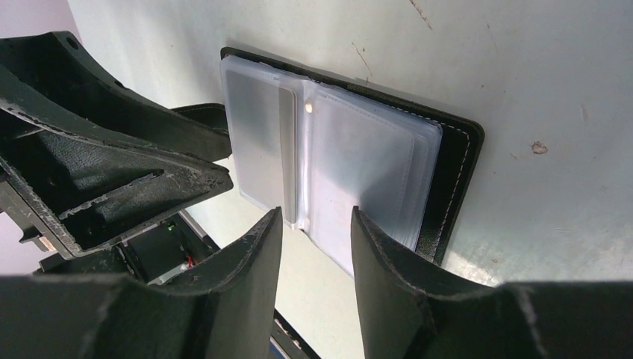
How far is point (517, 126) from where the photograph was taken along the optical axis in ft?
0.32

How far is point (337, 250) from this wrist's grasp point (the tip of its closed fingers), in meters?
0.04

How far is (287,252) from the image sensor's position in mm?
247

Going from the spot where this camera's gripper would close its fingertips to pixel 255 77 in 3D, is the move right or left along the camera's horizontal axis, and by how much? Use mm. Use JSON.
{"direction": "left", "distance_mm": 32}

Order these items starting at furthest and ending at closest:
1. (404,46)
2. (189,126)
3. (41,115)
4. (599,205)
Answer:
1. (189,126)
2. (41,115)
3. (404,46)
4. (599,205)

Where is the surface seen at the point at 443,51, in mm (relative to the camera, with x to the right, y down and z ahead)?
(41, -42, 104)

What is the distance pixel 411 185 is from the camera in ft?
0.40

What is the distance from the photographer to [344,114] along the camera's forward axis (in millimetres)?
135

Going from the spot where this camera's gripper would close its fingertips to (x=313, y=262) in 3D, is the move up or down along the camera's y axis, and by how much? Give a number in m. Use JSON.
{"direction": "down", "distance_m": 0.040}

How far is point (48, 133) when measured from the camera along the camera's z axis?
0.14 metres

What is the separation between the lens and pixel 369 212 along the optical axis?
0.15 m

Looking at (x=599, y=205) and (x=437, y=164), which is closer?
(x=599, y=205)

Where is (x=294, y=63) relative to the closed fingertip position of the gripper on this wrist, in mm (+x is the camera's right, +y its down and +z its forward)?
(-11, -74, 8)

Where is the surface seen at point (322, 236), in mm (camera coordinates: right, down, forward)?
(2, 32, 183)

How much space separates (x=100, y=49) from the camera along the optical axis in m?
0.41

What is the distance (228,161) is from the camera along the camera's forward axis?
10.08 inches

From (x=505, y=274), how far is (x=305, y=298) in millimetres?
167

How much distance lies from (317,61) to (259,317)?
109 millimetres

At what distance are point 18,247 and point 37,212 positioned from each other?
630 millimetres

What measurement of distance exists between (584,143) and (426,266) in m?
0.06

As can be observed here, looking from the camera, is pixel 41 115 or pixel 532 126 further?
pixel 41 115

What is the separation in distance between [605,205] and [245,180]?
0.611 ft

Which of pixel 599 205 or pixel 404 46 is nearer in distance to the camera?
pixel 599 205

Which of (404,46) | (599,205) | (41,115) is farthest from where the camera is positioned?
(41,115)

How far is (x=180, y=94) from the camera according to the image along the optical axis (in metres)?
0.28

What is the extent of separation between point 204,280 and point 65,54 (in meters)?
0.19

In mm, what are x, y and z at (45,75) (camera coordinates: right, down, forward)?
(-153, -58, 178)
